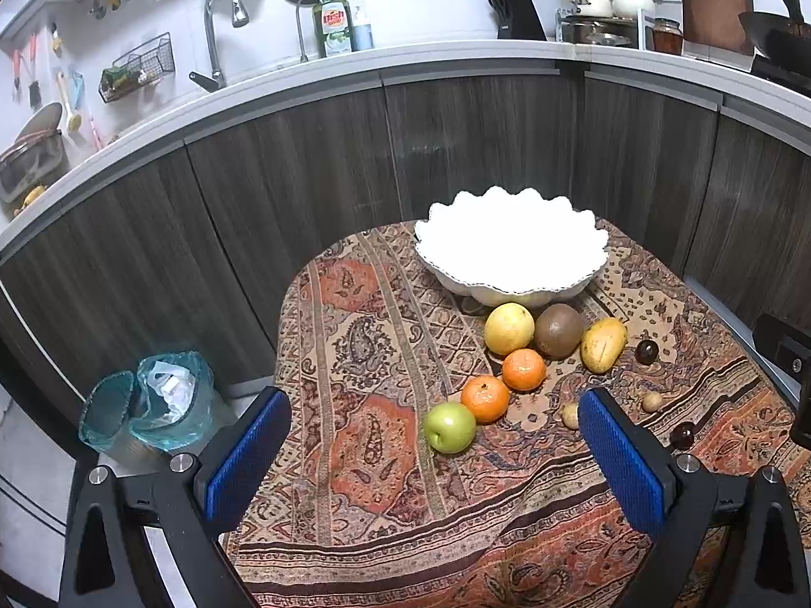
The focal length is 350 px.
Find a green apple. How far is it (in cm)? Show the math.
Position in the image: (449, 425)
Edges: (423, 427), (476, 427)
Apparent size = 476 − 423 = 53 px
Real size ≈ 4.6 cm
Depth = focal length × real size ÷ apparent size = 350 × 4.6 ÷ 53 = 30.4 cm
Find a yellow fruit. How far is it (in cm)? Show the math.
Position in the image: (509, 326)
Edges: (484, 339), (532, 317)
Apparent size = √((532 − 484)² + (339 − 317)²) = 53 px
Real size ≈ 5.8 cm
Depth = focal length × real size ÷ apparent size = 350 × 5.8 ÷ 53 = 38.3 cm
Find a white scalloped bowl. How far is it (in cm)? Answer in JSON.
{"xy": [468, 241], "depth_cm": 56.5}
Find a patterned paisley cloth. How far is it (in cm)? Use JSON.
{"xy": [367, 535], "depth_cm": 24.3}
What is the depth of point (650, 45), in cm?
72.3
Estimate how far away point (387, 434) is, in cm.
32.6
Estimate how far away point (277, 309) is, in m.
0.78
